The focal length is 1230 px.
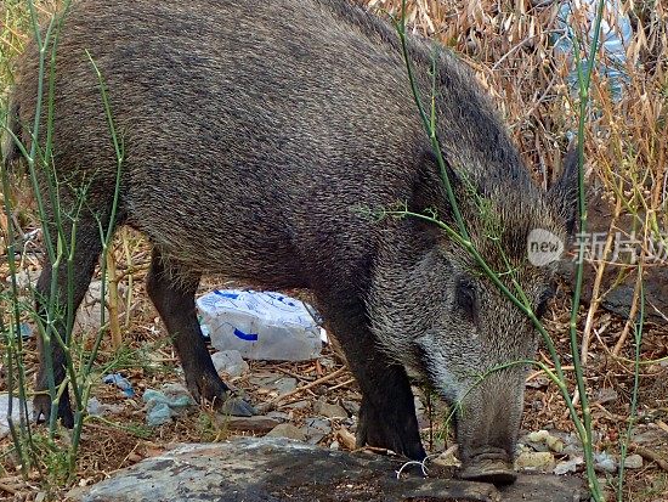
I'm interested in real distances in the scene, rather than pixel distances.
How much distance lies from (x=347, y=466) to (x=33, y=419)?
125 centimetres

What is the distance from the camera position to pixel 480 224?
11.2 ft

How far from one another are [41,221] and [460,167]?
4.03 feet

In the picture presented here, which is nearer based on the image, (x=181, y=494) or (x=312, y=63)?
(x=181, y=494)

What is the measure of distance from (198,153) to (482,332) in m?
1.04

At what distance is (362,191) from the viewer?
353cm

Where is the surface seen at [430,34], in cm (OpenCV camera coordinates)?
(37, -83, 474)

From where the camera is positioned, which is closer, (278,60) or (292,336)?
(278,60)

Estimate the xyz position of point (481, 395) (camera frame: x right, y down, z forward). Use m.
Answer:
(0.40, 0.39, 3.31)

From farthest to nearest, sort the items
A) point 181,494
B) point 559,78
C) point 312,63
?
point 559,78
point 312,63
point 181,494

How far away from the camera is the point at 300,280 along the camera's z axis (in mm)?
3751

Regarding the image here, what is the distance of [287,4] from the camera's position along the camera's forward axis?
3870mm

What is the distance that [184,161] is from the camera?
3780mm

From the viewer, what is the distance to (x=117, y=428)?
3.91m

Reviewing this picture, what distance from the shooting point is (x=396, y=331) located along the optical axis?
11.6 feet

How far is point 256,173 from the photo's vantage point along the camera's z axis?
3681 millimetres

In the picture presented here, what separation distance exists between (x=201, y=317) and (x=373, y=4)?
57.3 inches

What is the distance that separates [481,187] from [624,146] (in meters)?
1.04

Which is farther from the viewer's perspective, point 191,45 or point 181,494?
point 191,45

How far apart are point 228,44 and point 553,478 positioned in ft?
5.29

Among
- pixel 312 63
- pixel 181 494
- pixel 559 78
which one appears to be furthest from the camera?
pixel 559 78

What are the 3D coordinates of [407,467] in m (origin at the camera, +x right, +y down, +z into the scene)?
(0.21, 0.61, 3.47)

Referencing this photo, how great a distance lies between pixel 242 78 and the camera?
372 cm
